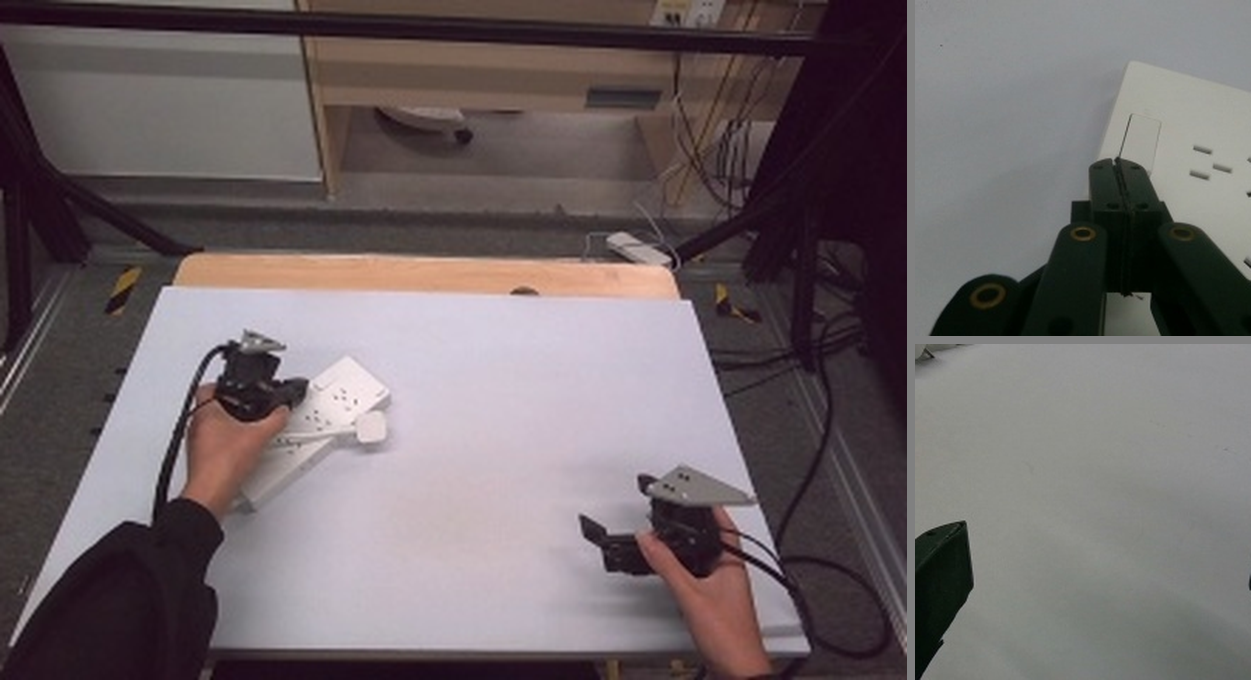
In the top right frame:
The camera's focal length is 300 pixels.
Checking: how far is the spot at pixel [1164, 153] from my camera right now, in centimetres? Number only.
12.9

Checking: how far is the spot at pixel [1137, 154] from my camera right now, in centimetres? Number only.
12.6

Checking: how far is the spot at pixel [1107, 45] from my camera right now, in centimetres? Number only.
19.3

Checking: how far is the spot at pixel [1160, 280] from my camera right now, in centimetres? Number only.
7.3

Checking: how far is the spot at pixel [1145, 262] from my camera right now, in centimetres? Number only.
7.9

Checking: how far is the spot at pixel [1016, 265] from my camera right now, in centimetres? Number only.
12.7

